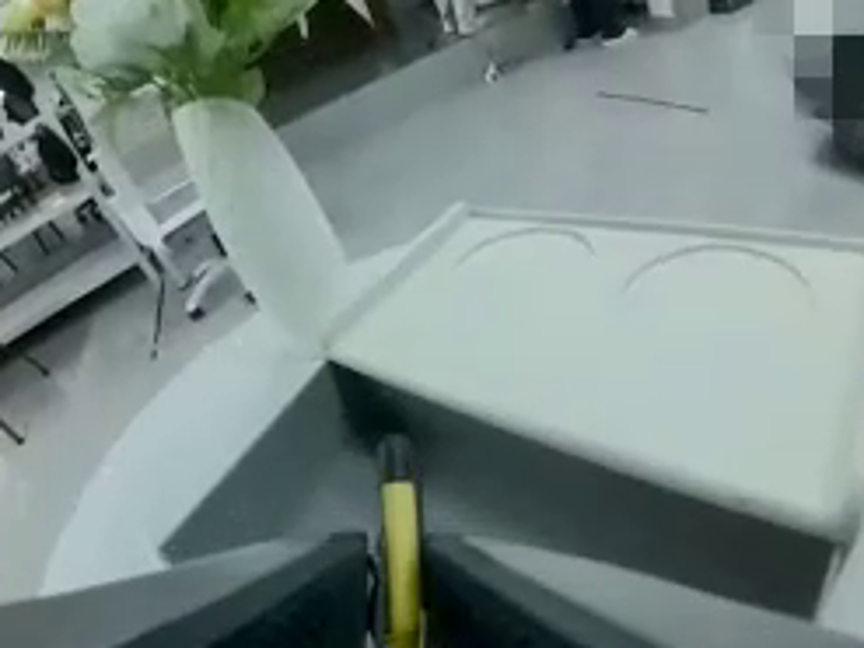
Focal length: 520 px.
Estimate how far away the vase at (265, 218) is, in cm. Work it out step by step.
True size ~ 6.7 cm
Opposite edges: (222, 242), (312, 194)
Apparent size = sqrt((312 - 222)**2 + (242 - 194)**2) = 102 px
Distance = focal length * true size / apparent size = 520 * 6.7 / 102 = 34.2 cm
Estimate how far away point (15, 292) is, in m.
2.766
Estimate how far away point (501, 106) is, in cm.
270.3
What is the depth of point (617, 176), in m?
1.734
